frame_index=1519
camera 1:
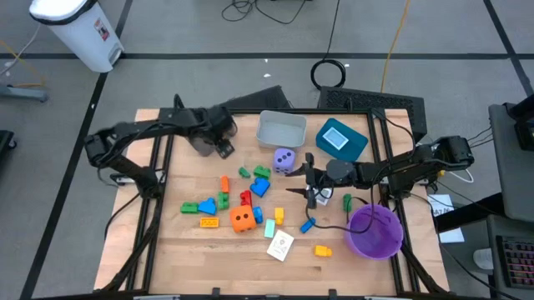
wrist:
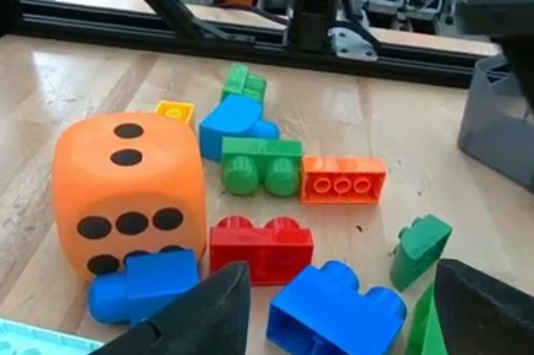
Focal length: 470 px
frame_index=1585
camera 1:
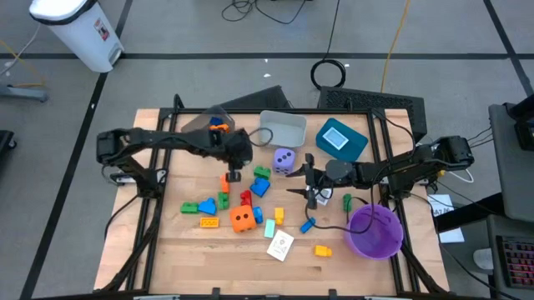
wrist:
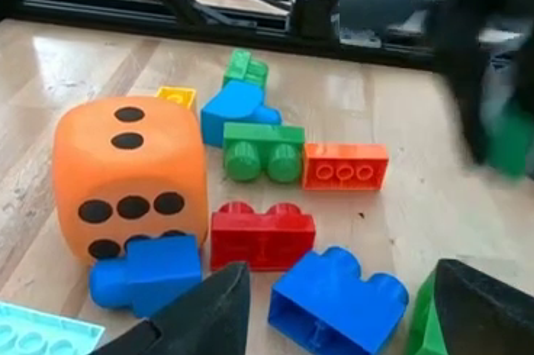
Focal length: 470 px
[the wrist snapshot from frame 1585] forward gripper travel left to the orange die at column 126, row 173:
13.4 cm.
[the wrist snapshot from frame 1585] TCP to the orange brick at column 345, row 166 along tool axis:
24.7 cm.
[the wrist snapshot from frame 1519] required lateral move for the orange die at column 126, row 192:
Left.
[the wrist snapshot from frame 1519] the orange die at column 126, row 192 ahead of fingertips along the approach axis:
13.3 cm.
